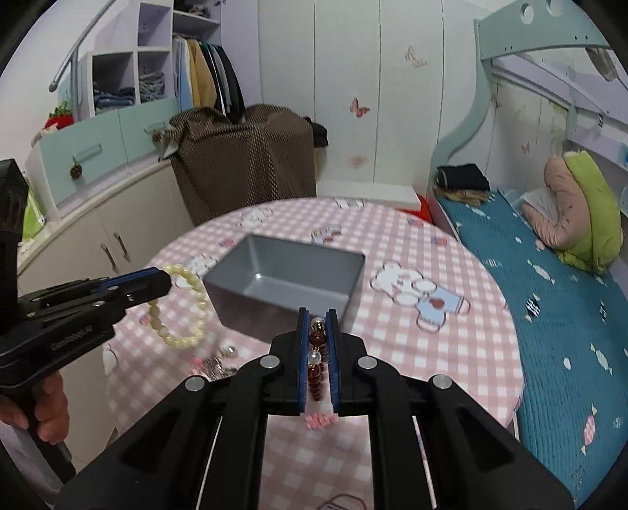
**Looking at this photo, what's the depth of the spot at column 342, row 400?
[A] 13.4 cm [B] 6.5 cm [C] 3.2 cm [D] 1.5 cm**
B

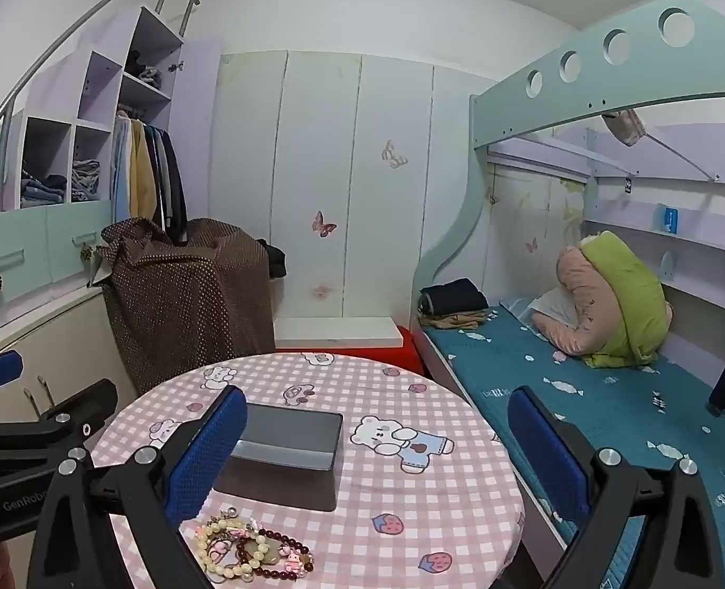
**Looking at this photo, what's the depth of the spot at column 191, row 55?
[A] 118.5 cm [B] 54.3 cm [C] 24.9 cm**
A

